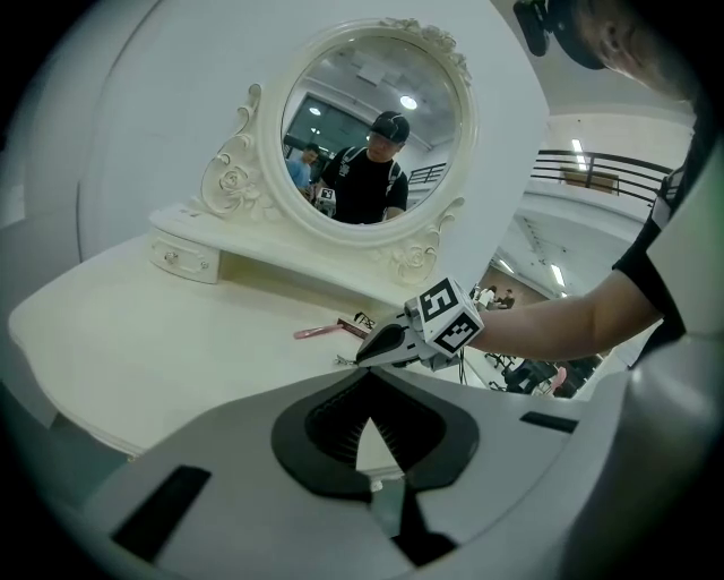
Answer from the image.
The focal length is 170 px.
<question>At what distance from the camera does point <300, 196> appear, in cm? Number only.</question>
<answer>35</answer>
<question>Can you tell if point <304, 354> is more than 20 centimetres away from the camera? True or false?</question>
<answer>True</answer>
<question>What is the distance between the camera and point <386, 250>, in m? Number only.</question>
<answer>0.47</answer>
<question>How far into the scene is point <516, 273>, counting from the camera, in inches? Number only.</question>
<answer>136</answer>
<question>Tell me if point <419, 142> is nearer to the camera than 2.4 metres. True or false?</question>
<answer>False</answer>
